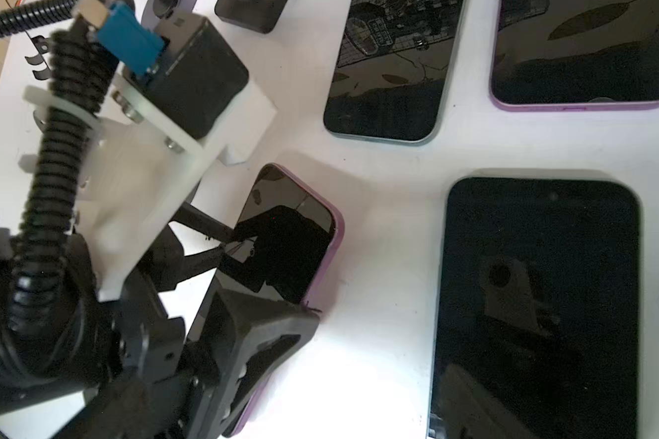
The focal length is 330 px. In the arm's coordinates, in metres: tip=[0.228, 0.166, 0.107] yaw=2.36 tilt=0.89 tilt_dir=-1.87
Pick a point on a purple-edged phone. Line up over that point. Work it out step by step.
Purple-edged phone: pixel (287, 233)
Going straight down, the gripper lands at: (383, 344)
Gap right in the image: about -0.042 m
Gap up in the image: about 0.056 m
Image right, in the arm's axes = (cos(yaw), sin(yaw)) = (cos(2.36), sin(2.36)) = (-0.710, 0.704)
Image up, in the arm's axes = (-sin(yaw), cos(yaw)) = (-0.704, -0.710)
Move = gap right * image right + gap up * image up = -0.042 * (-0.710, 0.704) + 0.056 * (-0.704, -0.710) = (-0.010, -0.069) m
Goal = tip + move = (0.228, 0.166) + (-0.010, -0.069) = (0.218, 0.097) m
Length of the move = sqrt((-0.010)^2 + (-0.069)^2) = 0.070 m
Lined up before moving (within 0.02 m)? 0.070 >= 0.02, so no
